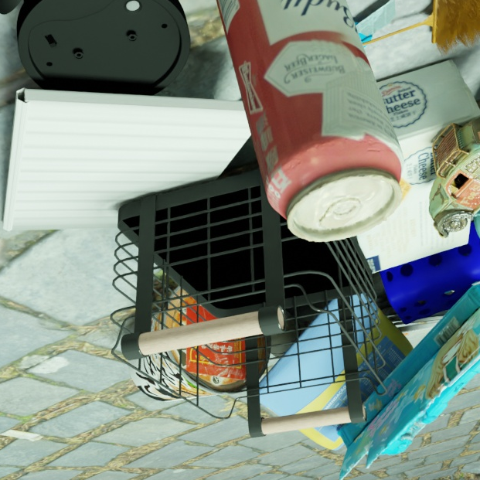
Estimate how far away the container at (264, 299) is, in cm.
56.8
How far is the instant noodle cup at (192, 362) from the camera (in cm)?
74.1
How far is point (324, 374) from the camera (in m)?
0.716
